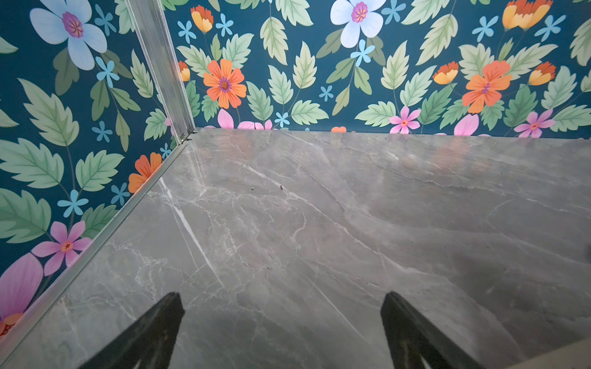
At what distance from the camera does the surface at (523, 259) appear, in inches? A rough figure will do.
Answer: The z-distance from the camera to the surface at (523, 259) is 8 in.
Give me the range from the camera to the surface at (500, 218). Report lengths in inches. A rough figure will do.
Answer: The distance from the camera to the surface at (500, 218) is 10 in.
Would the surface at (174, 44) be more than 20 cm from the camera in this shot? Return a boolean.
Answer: true
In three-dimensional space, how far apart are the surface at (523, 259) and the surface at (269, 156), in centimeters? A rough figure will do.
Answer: The straight-line distance between the surface at (523, 259) and the surface at (269, 156) is 32 cm.
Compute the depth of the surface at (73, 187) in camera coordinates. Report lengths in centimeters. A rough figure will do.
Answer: The camera is separated from the surface at (73, 187) by 27 cm.
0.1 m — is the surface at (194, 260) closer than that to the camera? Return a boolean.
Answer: false
